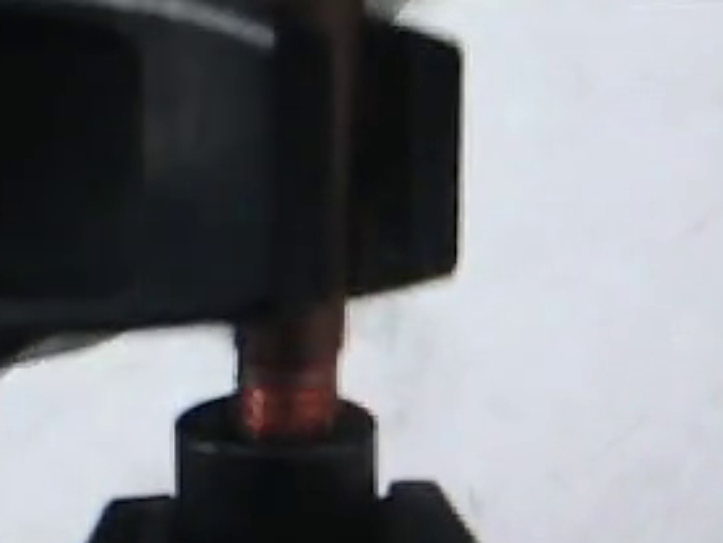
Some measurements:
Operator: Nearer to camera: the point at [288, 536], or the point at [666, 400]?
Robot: the point at [288, 536]
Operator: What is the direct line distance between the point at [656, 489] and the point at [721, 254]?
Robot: 110 millimeters
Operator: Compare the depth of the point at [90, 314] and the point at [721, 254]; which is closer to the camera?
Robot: the point at [90, 314]
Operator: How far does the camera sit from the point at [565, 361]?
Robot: 504 millimeters
